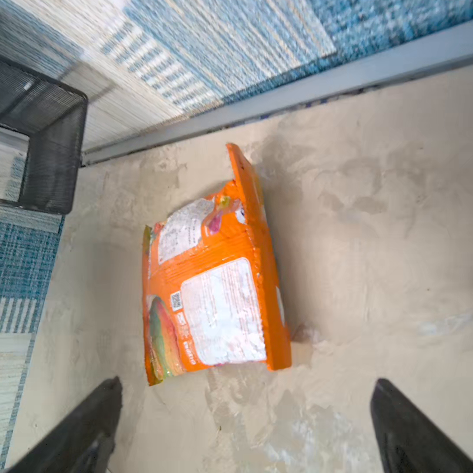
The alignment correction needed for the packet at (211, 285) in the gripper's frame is 2.0 cm left and 2.9 cm down.
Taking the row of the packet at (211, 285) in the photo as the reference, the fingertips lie below it.
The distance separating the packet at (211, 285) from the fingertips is 10.2 cm.
